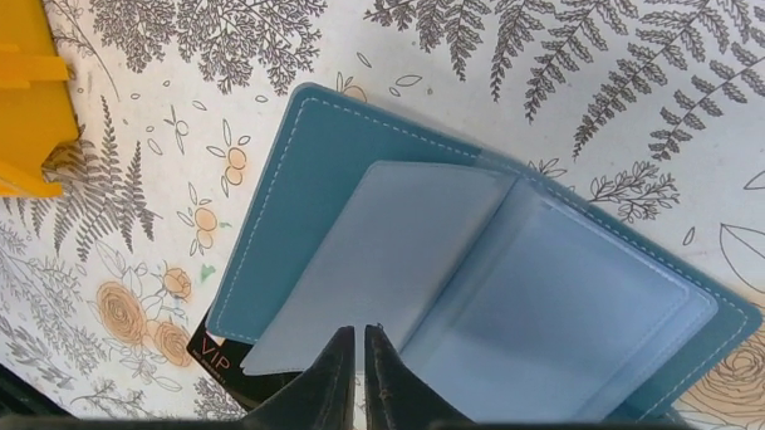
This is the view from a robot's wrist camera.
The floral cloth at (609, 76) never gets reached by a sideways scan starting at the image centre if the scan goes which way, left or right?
left
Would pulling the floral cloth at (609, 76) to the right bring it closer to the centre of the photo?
no
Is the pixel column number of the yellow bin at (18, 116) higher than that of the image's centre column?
no
